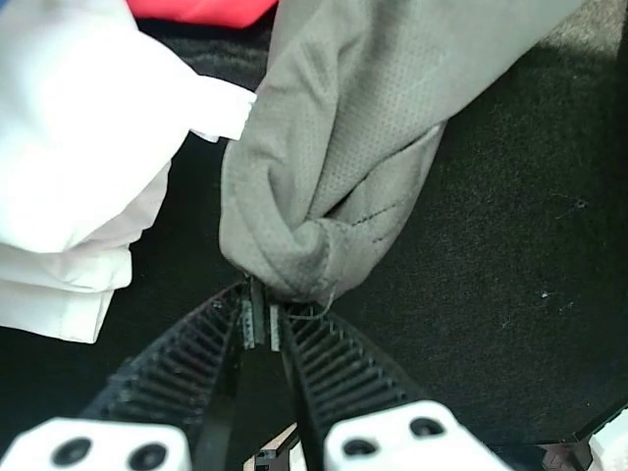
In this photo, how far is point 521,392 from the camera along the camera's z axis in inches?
11.55

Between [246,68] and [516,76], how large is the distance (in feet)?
0.39

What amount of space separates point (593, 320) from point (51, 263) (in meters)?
0.28

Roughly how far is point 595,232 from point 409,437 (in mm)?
211

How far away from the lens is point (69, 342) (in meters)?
0.25

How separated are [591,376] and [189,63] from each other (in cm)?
29.3

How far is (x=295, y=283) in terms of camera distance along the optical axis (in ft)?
0.41

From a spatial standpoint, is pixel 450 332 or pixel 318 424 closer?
pixel 318 424

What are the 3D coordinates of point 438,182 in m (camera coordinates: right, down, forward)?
(0.066, -0.023, 0.217)

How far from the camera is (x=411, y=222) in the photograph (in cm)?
22.7

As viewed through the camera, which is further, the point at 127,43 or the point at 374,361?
the point at 127,43

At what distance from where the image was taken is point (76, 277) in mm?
198

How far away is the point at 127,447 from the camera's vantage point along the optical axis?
0.233ft

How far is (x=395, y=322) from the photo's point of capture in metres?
0.26

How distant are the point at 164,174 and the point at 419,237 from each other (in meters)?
0.13

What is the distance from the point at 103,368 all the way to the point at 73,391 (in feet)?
0.09

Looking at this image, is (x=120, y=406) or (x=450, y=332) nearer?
(x=120, y=406)

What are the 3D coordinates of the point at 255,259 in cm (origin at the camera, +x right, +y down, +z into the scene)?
(-1.3, 0.8, 12.4)

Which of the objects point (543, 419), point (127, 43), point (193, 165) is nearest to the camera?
point (127, 43)

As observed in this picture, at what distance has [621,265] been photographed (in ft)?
0.80

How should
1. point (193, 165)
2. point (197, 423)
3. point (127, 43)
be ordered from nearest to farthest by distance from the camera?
point (197, 423) < point (127, 43) < point (193, 165)

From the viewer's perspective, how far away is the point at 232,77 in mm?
190

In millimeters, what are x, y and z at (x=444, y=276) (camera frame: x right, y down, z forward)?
(77, 26, 244)
